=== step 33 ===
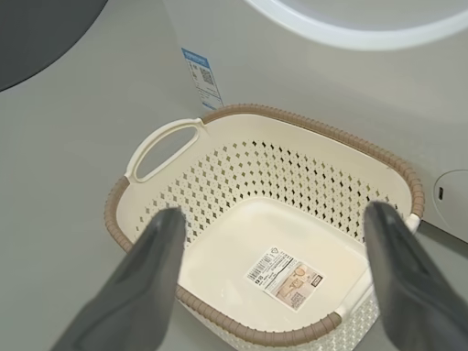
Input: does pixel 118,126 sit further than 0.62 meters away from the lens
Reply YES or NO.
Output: YES.
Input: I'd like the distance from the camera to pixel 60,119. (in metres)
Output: 0.890
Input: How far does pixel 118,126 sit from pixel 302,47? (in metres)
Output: 0.458
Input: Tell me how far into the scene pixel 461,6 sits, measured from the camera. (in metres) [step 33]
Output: 0.315
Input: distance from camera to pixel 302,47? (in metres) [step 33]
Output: 0.461
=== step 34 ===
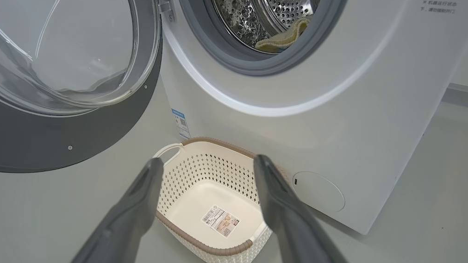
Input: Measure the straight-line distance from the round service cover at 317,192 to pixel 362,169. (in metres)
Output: 0.121
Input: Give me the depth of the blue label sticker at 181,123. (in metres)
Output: 0.714
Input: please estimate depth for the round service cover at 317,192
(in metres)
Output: 0.478
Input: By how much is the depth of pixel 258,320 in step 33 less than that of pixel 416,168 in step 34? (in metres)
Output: 0.142
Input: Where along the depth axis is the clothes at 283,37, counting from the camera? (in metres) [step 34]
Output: 0.577
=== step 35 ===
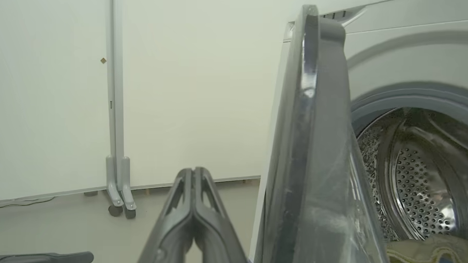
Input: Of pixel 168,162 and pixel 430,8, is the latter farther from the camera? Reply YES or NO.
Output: NO.
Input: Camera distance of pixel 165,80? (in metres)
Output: 1.185
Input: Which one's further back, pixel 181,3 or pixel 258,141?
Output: pixel 258,141
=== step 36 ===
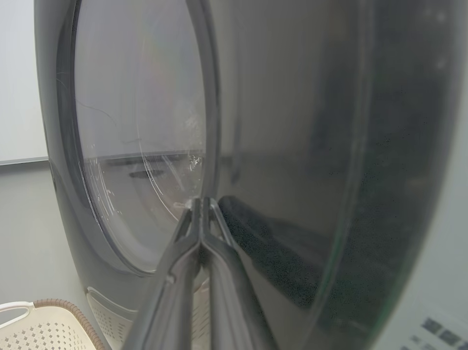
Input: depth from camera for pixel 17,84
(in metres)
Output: 0.841
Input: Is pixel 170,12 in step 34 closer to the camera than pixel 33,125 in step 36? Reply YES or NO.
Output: YES.
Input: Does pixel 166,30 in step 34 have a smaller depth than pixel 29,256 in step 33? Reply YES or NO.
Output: YES.
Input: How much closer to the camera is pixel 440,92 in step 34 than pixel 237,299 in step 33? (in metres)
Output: 0.247
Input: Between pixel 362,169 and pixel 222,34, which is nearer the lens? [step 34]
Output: pixel 362,169
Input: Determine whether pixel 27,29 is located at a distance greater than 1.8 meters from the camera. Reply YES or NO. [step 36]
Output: NO.
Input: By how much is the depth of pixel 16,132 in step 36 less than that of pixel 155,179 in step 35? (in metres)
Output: 0.377
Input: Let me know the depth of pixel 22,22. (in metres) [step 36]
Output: 0.788
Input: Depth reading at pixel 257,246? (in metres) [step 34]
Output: 0.405
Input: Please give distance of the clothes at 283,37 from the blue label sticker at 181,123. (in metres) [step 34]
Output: 0.377
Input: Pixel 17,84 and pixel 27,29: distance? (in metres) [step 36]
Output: 0.214
